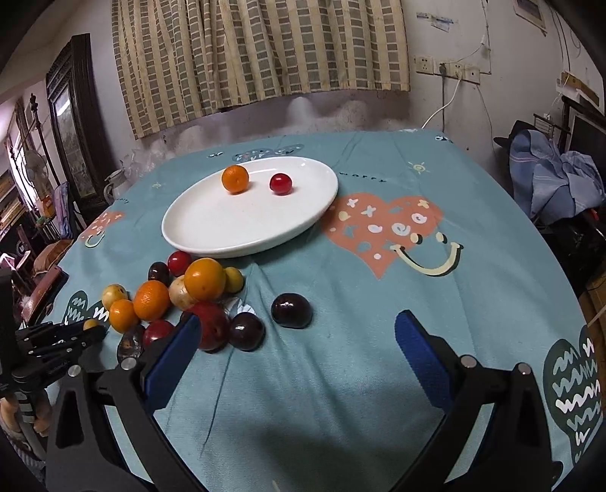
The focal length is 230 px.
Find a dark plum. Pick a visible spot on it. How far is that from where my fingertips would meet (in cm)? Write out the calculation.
Where the fingertips would meet: pixel (302, 311), depth ≈ 12.9 cm
Dark plum: pixel (291, 310), depth ≈ 17.6 cm
Forward = object depth − fingertip depth = 17.6 − 12.9 = 4.7 cm
Right of the fingertips ≈ -0.8 cm
Down from the fingertips ≈ 1.2 cm
Distance = √(forward² + right² + down²) = √(4.7² + (-0.8)² + 1.2²) = 4.9 cm
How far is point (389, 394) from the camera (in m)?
0.128
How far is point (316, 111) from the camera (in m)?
0.935
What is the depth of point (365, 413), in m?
0.121
